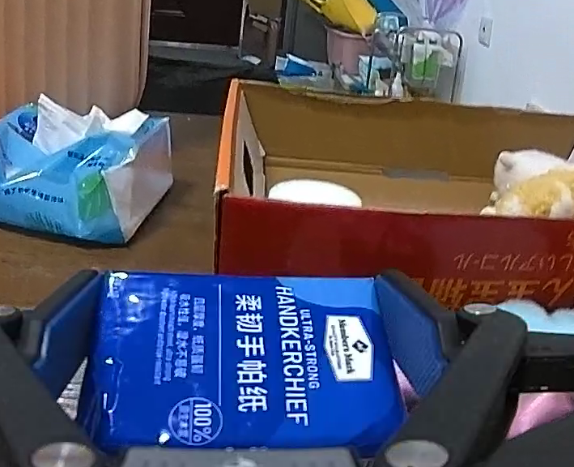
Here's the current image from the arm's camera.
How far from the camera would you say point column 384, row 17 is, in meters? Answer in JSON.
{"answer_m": 2.235}
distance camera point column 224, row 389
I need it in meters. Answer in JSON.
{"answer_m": 0.114}
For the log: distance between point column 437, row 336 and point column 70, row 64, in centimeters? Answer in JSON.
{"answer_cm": 41.5}
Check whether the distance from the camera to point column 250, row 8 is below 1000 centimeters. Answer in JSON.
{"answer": true}
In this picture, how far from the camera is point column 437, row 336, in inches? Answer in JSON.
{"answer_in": 4.2}
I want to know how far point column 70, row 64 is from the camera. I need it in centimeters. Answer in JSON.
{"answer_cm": 44.1}
